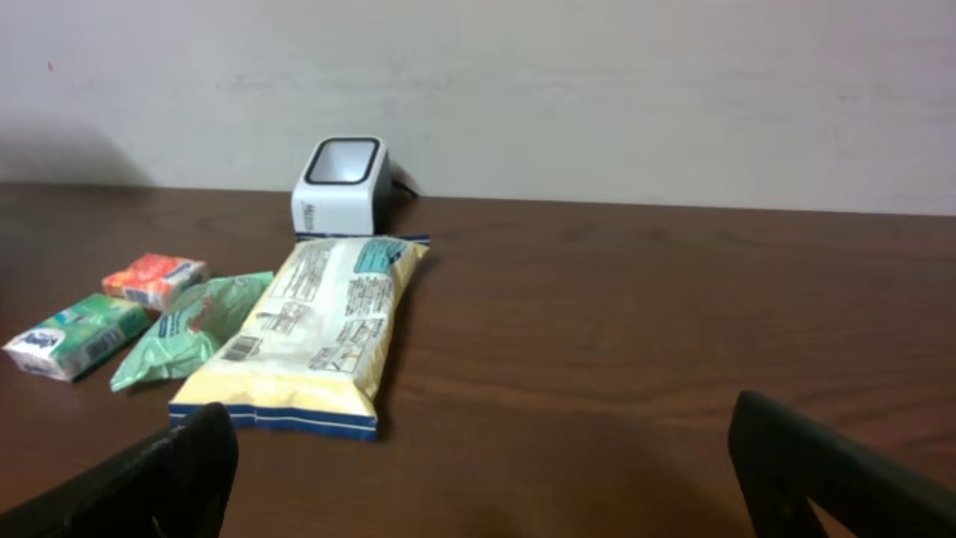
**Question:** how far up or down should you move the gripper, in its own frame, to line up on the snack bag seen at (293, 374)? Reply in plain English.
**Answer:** Shift 0.115 meters down.

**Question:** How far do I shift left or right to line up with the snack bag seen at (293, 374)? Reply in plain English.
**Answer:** It comes to 0.114 meters left.

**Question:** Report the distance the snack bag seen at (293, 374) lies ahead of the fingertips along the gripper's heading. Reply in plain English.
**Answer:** 0.174 meters or so.

